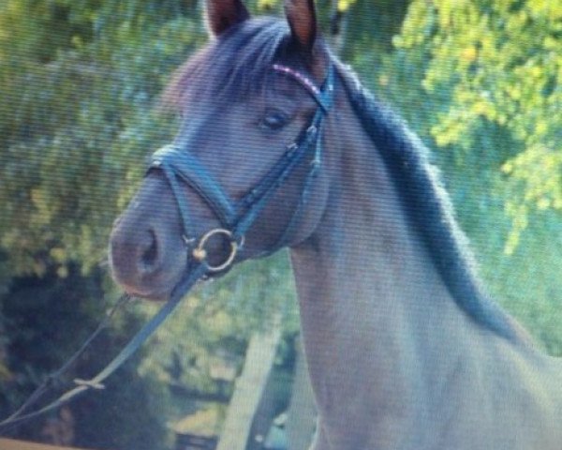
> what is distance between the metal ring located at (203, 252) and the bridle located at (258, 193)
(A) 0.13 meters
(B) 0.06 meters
A
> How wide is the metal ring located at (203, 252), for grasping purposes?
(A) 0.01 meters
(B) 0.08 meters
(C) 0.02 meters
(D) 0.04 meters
B
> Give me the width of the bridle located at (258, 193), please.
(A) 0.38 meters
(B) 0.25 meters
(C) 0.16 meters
B
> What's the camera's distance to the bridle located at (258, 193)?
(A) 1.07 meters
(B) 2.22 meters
B
